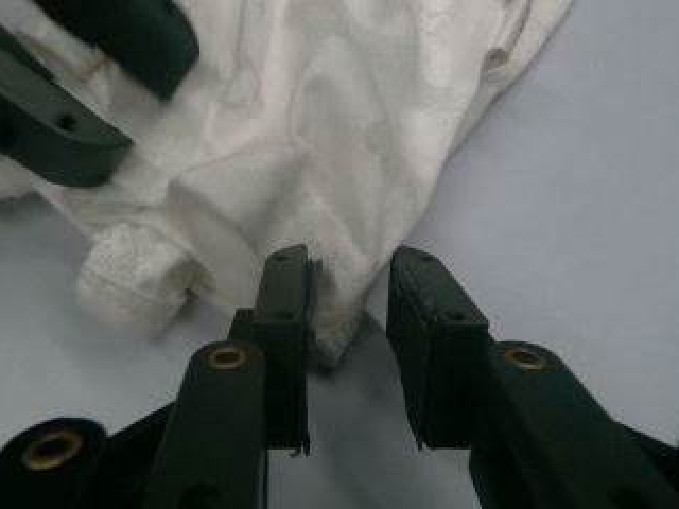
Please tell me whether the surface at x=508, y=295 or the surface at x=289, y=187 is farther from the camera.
The surface at x=508, y=295.

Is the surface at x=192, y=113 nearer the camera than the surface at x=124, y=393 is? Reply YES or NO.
NO.

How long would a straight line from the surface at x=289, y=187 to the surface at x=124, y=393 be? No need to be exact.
Approx. 6 cm.

